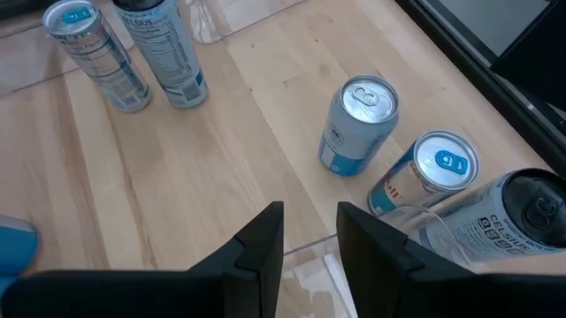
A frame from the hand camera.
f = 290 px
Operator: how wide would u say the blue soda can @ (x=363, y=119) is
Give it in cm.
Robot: 6.2
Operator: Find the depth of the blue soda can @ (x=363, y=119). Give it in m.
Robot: 0.251
